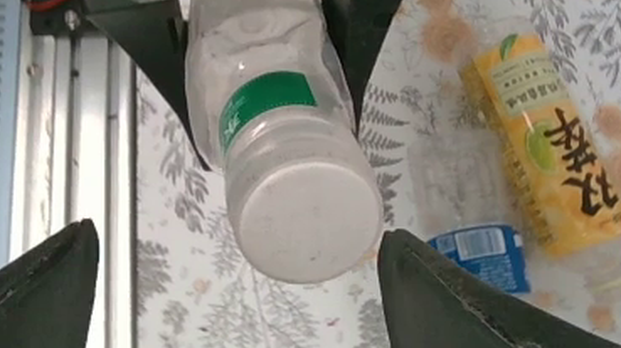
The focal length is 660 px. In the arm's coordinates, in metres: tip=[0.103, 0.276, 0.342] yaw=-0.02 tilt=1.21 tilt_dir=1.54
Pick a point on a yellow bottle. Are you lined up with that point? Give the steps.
Yellow bottle: at (544, 165)
Spot straight below the gripper: (236, 262)
Error right in the image: about 0.212 m
Error up in the image: about 0.114 m
Image right, in the arm's axes = (cos(yaw), sin(yaw)) = (cos(-0.02), sin(-0.02)) = (1.000, -0.020)
Image up, in the arm's axes = (-sin(yaw), cos(yaw)) = (0.020, 1.000)
Move = error right * image right + error up * image up = 0.212 * (1.000, -0.020) + 0.114 * (0.020, 1.000) = (0.214, 0.110) m
Goal = tip + move = (0.103, 0.276) + (0.214, 0.110) = (0.317, 0.386) m
Distance to move = sqrt(0.214^2 + 0.110^2) = 0.241 m
Lined up (within 0.02 m)? 0.241 >= 0.02, so no
